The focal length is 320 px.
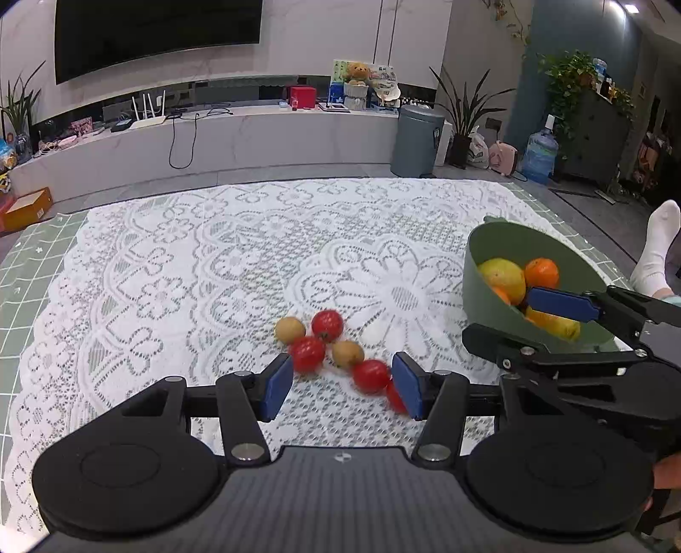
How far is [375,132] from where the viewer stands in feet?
5.528

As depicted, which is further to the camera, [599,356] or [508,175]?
[508,175]

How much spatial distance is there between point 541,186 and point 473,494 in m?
2.701

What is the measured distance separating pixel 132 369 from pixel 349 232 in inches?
12.82

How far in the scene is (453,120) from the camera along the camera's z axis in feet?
6.149

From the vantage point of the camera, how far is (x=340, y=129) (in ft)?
5.308

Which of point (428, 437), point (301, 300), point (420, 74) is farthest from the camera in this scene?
point (420, 74)

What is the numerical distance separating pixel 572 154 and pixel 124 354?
3.204 meters

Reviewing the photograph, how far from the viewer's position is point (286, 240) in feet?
1.361

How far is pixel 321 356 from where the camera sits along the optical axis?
0.864ft

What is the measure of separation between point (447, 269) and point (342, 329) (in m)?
0.188

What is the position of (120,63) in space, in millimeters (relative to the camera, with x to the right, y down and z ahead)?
(-1190, -1188, 1069)

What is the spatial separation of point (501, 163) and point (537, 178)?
41.6cm

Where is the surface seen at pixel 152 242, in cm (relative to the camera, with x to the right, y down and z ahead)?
(-26.6, -5.9, 38.7)

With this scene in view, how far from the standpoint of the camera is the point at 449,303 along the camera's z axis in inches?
13.94

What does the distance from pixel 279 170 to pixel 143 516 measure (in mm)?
1749

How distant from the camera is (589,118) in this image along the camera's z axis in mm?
1908

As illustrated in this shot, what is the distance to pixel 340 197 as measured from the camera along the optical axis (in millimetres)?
524

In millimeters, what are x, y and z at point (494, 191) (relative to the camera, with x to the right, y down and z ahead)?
(349, -212, 649)

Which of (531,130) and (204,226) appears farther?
(531,130)

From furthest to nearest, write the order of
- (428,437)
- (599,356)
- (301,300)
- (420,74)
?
(420,74)
(301,300)
(599,356)
(428,437)

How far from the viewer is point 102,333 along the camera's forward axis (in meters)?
0.263

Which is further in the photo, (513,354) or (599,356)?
(513,354)
